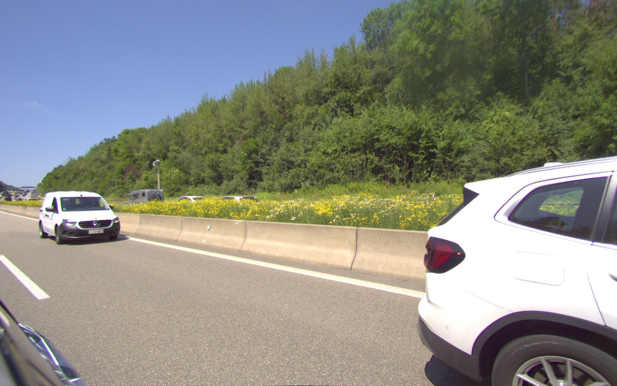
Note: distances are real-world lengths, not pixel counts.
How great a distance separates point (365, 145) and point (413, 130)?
8219mm

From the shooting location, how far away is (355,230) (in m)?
6.38

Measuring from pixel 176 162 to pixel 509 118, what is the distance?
66.0 metres

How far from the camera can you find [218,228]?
31.0 ft

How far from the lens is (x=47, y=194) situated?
12948 millimetres

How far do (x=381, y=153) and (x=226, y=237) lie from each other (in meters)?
33.5

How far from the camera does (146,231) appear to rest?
1259cm

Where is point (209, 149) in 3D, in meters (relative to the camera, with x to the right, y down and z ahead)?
(-19.02, -8.41, 64.77)

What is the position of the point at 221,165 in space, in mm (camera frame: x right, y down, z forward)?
(-15689, -4888, 61336)

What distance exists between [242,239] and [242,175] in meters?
44.4

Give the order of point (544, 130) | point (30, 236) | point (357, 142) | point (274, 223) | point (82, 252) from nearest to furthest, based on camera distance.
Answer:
point (274, 223)
point (82, 252)
point (30, 236)
point (544, 130)
point (357, 142)

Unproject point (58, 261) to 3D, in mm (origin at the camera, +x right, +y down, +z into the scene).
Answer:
(-6035, 1656, 7871)

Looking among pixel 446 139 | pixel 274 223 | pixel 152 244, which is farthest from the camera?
pixel 446 139

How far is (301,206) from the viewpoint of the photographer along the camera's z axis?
8674 millimetres

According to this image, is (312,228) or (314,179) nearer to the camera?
(312,228)

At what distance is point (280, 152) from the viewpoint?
44.3m

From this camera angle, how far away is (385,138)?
114ft

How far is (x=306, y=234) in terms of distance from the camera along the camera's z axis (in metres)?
7.19

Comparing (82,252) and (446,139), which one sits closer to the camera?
(82,252)

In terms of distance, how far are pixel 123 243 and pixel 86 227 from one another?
6.26 ft

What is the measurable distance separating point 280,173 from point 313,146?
608cm

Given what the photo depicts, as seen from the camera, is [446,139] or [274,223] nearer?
[274,223]

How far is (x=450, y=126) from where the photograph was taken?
108ft
